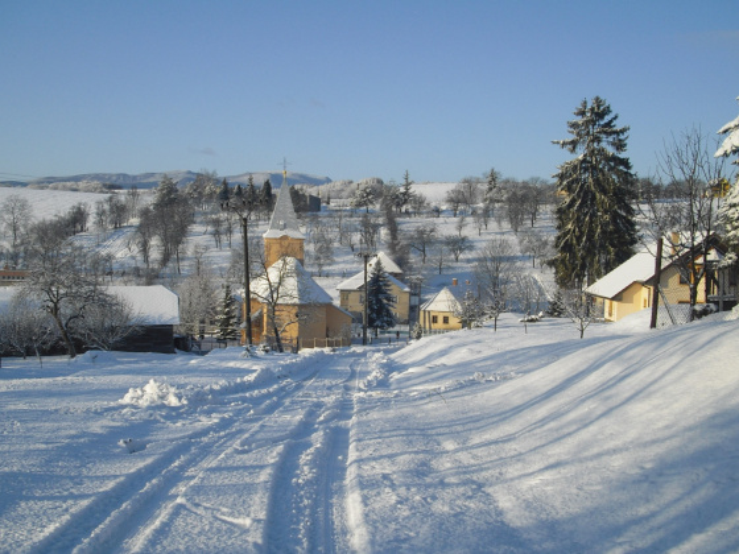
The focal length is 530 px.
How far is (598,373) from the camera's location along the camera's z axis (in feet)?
27.3

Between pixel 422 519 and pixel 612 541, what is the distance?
5.26 feet

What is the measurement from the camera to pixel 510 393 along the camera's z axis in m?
9.62

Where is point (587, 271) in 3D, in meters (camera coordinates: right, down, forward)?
(15.85, -0.42, 38.41)

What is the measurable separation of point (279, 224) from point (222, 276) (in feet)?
80.3

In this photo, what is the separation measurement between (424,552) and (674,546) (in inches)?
74.5

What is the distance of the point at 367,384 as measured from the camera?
46.5 ft

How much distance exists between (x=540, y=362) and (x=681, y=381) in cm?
620

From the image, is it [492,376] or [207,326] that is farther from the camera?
[207,326]

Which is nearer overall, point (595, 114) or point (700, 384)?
point (700, 384)

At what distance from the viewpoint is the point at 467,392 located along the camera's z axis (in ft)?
35.7

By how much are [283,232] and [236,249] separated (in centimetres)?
3175

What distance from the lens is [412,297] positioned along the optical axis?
7106cm

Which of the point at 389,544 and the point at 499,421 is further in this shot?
the point at 499,421

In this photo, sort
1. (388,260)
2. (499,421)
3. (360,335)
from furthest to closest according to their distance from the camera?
(388,260)
(360,335)
(499,421)

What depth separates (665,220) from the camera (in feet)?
77.6

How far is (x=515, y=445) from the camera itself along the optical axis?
6.74 m

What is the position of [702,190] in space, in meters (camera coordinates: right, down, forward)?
(13.52, -3.50, 21.47)

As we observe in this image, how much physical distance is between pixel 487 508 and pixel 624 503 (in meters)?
1.22

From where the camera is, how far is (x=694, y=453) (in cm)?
512

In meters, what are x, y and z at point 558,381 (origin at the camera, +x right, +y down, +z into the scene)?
(3.18, 1.77, 8.90)

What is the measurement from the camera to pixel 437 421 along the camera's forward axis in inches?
341

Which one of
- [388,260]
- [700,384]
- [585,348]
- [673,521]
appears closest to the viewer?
[673,521]
